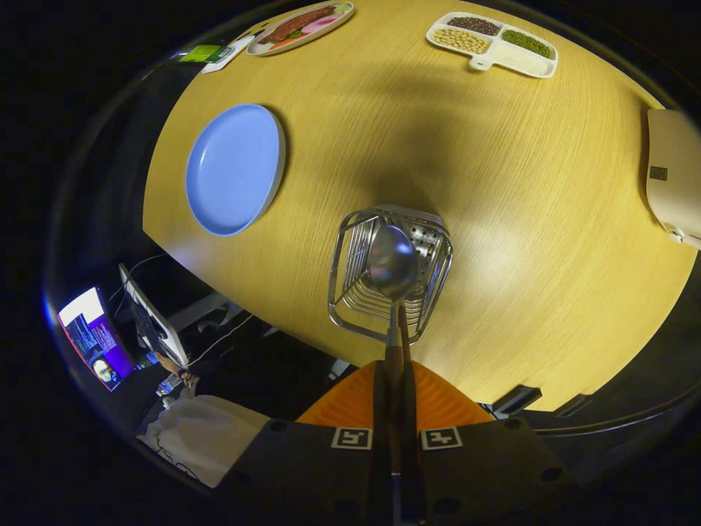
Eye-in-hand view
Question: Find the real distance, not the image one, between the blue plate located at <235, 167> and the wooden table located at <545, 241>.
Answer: Around 15.6 inches.

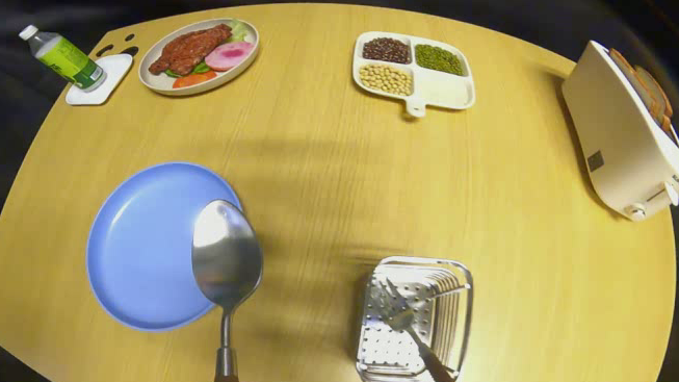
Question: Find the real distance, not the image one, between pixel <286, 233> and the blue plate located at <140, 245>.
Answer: Around 6.7 inches.

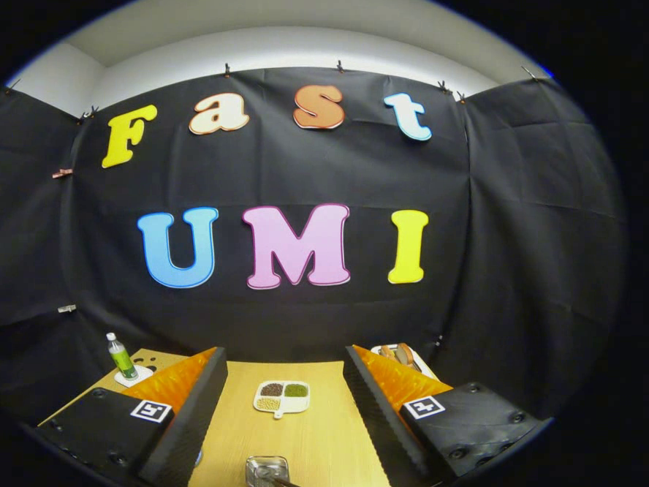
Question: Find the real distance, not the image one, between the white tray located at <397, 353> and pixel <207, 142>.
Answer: Around 37.9 inches.

